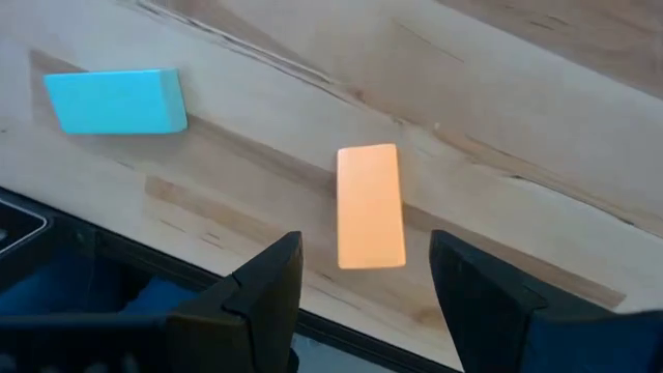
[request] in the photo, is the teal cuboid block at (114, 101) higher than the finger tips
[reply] Yes.
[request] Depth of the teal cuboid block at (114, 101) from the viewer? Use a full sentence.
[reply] The distance between the lens and the teal cuboid block at (114, 101) is 160 millimeters.
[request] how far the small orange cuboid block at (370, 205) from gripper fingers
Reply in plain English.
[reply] Distance from the fingertips to the small orange cuboid block at (370, 205): 39 millimeters.
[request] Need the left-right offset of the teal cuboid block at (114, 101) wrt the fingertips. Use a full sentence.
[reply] The arm's lateral step to align the jaws with the teal cuboid block at (114, 101) is 118 millimeters left.
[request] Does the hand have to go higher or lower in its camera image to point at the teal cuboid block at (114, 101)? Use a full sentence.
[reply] In this camera frame, the fingers aim at the teal cuboid block at (114, 101) once they move up.
